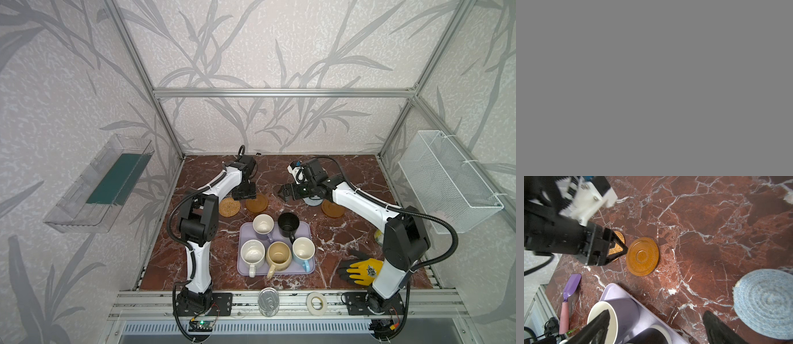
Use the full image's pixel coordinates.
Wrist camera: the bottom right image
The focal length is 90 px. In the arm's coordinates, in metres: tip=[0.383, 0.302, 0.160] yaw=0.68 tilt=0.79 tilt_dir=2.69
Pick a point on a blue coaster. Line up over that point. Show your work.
Blue coaster: pixel (763, 303)
Spot straight below the gripper: (678, 297)
Error right in the image: about 0.148 m
Error up in the image: about -0.003 m
Image right, in the arm's axes = (cos(yaw), sin(yaw)) = (cos(0.68), sin(0.68)) = (0.778, 0.629)
Image up, in the arm's axes = (-sin(yaw), cos(yaw)) = (-0.629, 0.778)
Move = error right * image right + error up * image up = 0.148 * (0.778, 0.629) + (-0.003) * (-0.629, 0.778) = (0.117, 0.091) m
Goal = tip + move = (0.383, 0.302) + (0.117, 0.091) = (0.500, 0.393) m
Distance to move = sqrt(0.117^2 + 0.091^2) = 0.148 m
Already lined up (within 0.02 m)? 0.148 >= 0.02, so no
